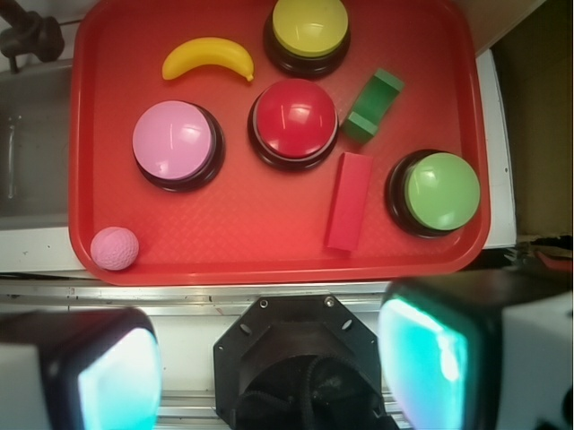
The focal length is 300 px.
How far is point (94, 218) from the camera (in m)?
0.299
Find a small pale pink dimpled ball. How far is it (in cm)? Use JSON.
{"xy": [115, 248], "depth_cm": 24.9}
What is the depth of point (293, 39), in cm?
28.0
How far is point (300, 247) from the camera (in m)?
0.298
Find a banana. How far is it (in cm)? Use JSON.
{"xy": [208, 58], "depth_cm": 29.1}
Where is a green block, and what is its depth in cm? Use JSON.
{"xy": [372, 107], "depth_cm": 29.8}
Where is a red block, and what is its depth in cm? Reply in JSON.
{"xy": [349, 200], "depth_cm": 29.0}
